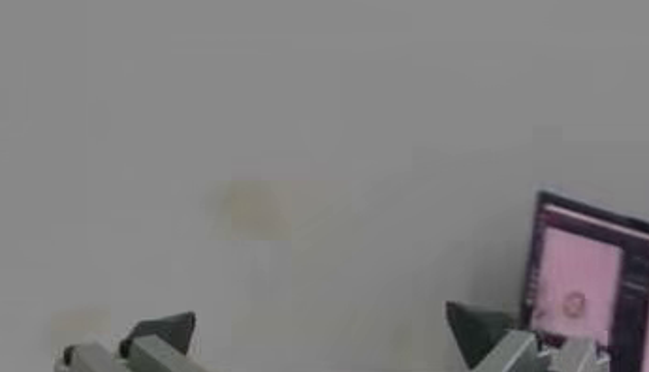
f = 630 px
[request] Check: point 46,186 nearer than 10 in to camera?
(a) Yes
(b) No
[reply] (b)
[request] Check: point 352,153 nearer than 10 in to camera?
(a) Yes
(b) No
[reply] (b)
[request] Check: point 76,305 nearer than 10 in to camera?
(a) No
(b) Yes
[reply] (a)
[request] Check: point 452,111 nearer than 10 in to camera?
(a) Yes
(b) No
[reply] (b)
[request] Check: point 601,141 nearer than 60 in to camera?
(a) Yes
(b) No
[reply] (a)
